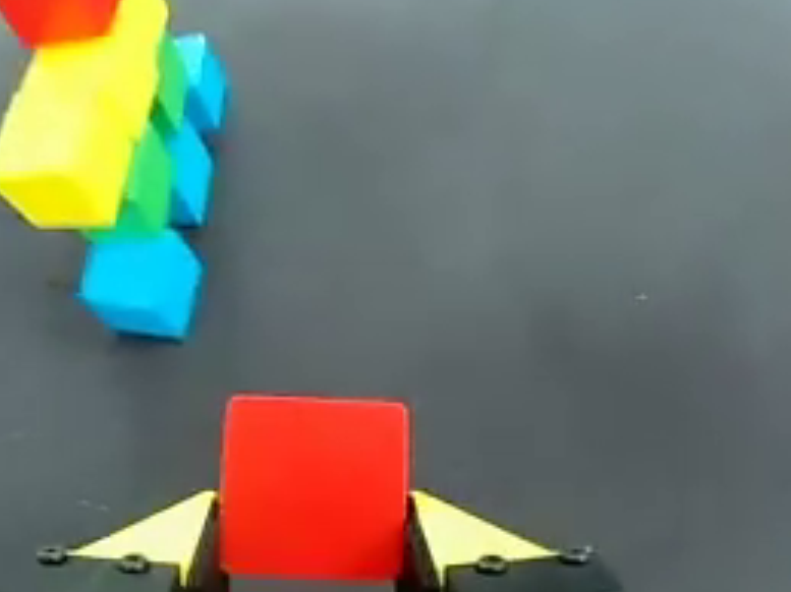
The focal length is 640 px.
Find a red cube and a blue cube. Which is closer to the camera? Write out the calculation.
Red cube: pixel (313, 465), depth ≈ 10.5 cm
Blue cube: pixel (142, 276), depth ≈ 21.4 cm
Compare the depths: 10.5 < 21.4
Answer: red cube
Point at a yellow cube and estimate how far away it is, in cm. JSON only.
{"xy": [59, 160], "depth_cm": 16.5}
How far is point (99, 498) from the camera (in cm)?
21.3
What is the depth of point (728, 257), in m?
0.214
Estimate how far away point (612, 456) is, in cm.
19.3
